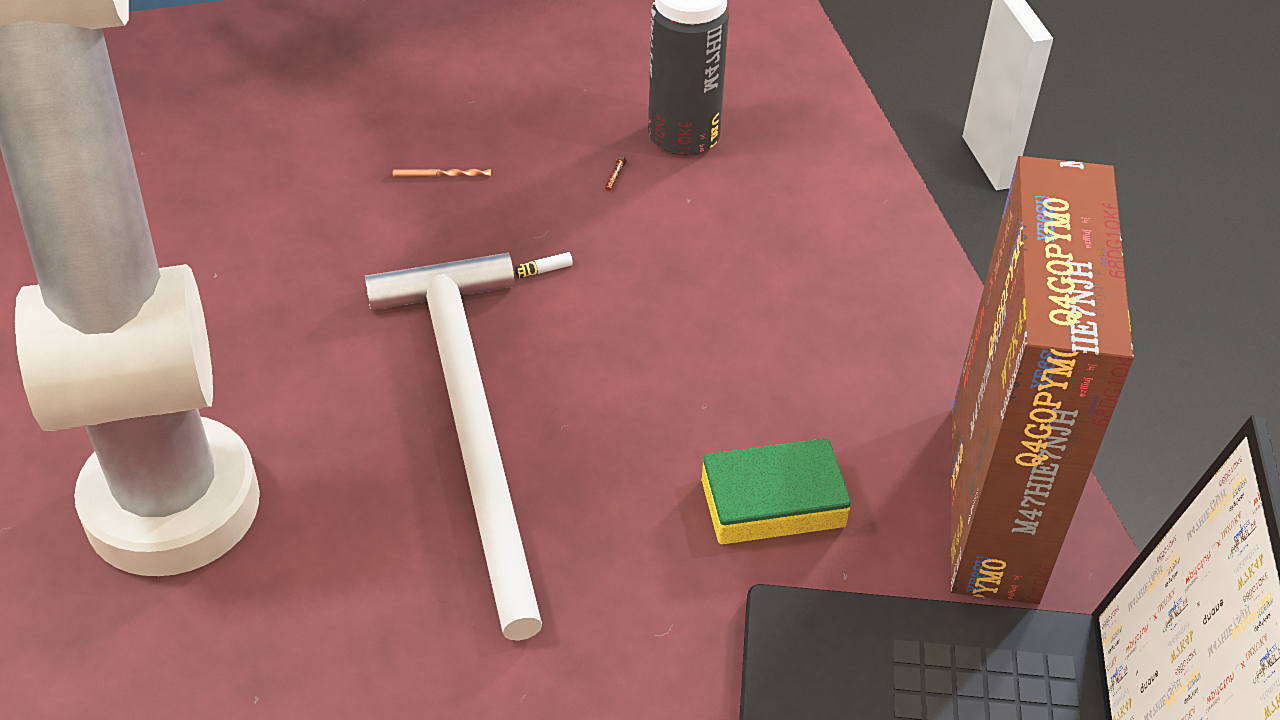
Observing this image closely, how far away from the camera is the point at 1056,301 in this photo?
0.828 metres

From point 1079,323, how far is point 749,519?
267mm

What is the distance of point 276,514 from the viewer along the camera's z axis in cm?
101.3

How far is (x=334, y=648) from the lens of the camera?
3.095ft

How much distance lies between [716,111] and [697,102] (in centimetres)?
2.7

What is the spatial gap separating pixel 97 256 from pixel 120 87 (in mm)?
545

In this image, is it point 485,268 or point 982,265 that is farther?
point 982,265

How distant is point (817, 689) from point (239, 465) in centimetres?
40.3

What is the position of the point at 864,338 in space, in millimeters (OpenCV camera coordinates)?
(169, -16, 1133)

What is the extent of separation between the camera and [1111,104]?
2.856 metres

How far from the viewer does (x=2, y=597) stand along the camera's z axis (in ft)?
3.164

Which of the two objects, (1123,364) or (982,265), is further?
(982,265)

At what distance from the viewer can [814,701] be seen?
91.1 centimetres

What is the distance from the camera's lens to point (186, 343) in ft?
2.831

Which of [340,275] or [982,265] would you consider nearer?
[340,275]

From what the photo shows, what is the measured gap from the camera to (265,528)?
3.296 feet

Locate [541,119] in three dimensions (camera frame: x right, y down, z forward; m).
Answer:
(-0.085, -0.208, 1.303)
